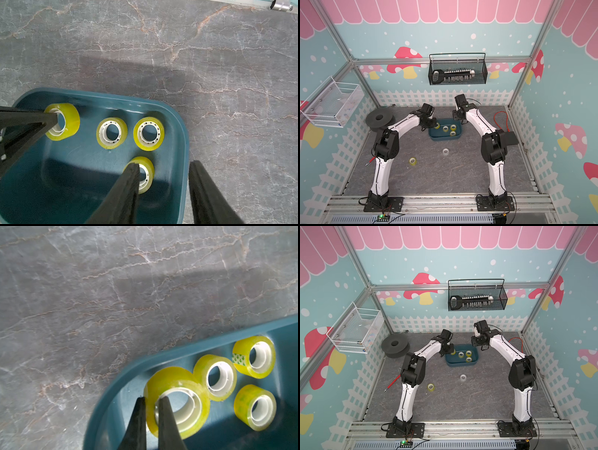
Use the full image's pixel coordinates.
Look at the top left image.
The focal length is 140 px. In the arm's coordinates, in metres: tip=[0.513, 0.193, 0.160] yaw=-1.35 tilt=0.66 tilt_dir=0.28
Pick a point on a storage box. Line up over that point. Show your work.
Storage box: pixel (181, 128)
Going straight down, the gripper lands at: (168, 144)
Error right in the picture: about 0.017 m
Error up in the picture: about 0.026 m
Picture right, in the arm's axes = (cos(yaw), sin(yaw)) = (cos(-1.35), sin(-1.35)) = (0.219, -0.976)
Picture up, in the arm's axes = (-sin(yaw), cos(yaw)) = (0.976, 0.219)
Move = error right * picture right + error up * picture up = 0.017 * (0.219, -0.976) + 0.026 * (0.976, 0.219) = (0.029, -0.011) m
Goal = tip + move = (0.513, 0.193) + (0.029, -0.011) = (0.542, 0.182) m
Length of the move = sqrt(0.029^2 + (-0.011)^2) = 0.031 m
Lined up already (within 0.02 m)? 0.031 >= 0.02, so no
